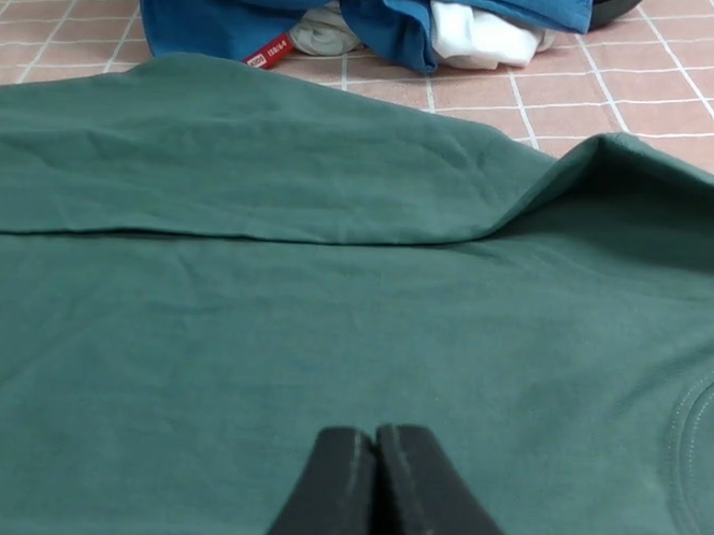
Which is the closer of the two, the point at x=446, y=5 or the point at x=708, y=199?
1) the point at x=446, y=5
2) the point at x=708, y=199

2)

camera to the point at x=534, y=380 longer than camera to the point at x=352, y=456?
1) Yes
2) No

1)

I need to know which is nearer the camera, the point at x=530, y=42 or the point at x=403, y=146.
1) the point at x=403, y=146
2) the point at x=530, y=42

1)

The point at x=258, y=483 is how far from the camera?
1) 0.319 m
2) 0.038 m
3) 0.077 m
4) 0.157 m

1)

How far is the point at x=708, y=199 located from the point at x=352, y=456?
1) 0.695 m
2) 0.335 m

2)

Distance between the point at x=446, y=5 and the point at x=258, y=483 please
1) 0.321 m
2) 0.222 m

1)

